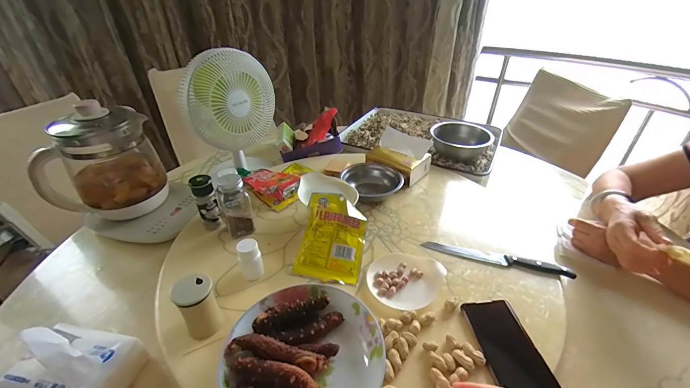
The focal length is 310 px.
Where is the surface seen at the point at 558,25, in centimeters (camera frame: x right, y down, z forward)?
(88.9, -70.5, 130.9)

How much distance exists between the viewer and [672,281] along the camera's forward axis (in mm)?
512

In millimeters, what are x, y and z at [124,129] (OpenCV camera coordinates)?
(-401, -118, 570)

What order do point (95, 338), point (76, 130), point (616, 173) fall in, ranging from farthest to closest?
point (616, 173), point (76, 130), point (95, 338)

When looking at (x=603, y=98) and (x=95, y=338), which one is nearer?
(x=95, y=338)

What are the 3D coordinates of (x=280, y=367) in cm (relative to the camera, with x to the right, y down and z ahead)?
(-7.2, 19.5, 35.3)

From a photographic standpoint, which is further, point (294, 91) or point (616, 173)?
point (294, 91)

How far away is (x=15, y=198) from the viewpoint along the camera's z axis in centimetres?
79.2

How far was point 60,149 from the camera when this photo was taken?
55.4 centimetres

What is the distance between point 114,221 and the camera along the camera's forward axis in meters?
0.64

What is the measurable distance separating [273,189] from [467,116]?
4.082ft

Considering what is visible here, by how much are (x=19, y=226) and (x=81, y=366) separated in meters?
0.58

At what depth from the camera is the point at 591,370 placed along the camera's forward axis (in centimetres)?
42.9

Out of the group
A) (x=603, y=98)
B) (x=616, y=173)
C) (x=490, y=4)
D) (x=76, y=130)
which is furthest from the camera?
(x=490, y=4)

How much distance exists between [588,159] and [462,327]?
0.75 meters

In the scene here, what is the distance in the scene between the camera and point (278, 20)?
1.40 meters

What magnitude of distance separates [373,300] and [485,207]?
40.1 cm

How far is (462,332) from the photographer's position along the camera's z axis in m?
0.44

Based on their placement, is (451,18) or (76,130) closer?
(76,130)

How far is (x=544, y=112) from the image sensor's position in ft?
3.47

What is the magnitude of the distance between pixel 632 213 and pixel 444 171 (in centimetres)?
37.2

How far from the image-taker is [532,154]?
3.549 ft

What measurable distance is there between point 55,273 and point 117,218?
0.13 meters
